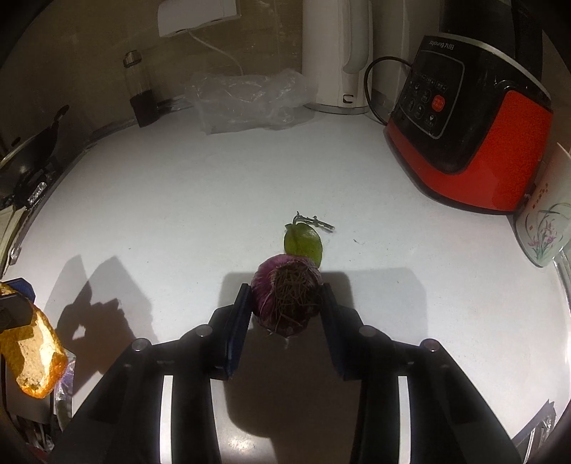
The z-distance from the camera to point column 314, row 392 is 11 cm.
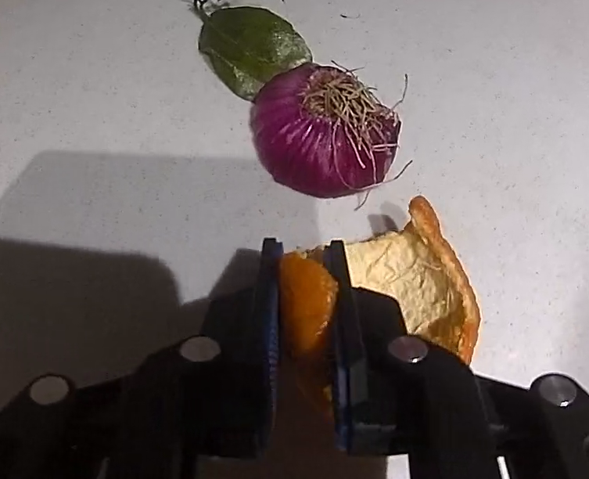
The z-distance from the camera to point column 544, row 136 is 18 cm.
